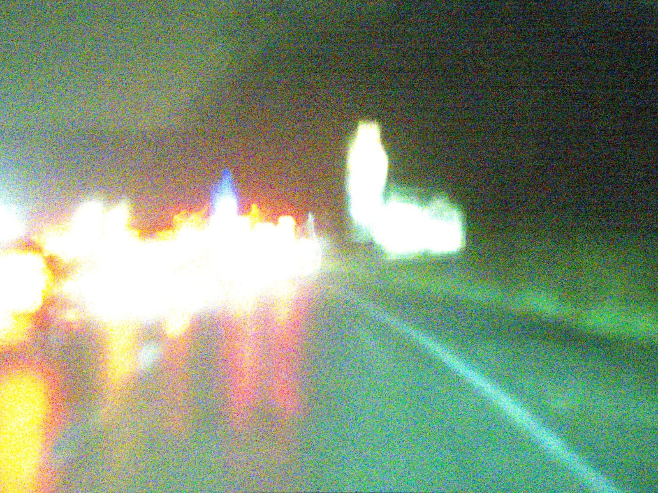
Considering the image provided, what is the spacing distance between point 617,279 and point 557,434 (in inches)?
607

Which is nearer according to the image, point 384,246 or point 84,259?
point 384,246

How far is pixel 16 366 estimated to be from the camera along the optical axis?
1535 centimetres

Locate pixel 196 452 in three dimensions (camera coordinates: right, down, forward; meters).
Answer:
(-0.89, 1.38, 9.51)

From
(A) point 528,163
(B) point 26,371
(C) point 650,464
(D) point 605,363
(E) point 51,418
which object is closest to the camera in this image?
(C) point 650,464

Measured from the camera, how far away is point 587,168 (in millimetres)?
33591

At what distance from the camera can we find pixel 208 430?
10420 mm

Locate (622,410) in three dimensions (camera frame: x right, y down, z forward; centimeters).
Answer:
(253, 140, 1214)

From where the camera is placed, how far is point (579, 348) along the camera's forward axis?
18.6 m

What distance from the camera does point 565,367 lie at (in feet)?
51.0

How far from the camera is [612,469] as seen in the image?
889 cm

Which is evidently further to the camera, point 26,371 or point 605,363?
point 605,363

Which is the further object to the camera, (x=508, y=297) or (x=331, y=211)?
(x=331, y=211)

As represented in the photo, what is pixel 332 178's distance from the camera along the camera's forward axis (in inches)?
1633

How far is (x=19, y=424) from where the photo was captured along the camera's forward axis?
10.8 metres

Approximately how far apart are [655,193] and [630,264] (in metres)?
1.40

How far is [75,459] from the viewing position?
9.20 metres

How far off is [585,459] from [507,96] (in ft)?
171

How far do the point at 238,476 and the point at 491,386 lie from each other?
5.41 meters

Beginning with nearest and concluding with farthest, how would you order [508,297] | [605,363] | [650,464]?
[650,464] → [605,363] → [508,297]

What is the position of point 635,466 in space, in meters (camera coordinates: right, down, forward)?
(1.96, 1.40, 9.01)

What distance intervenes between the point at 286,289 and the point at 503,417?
26.9m

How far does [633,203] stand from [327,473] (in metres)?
18.8
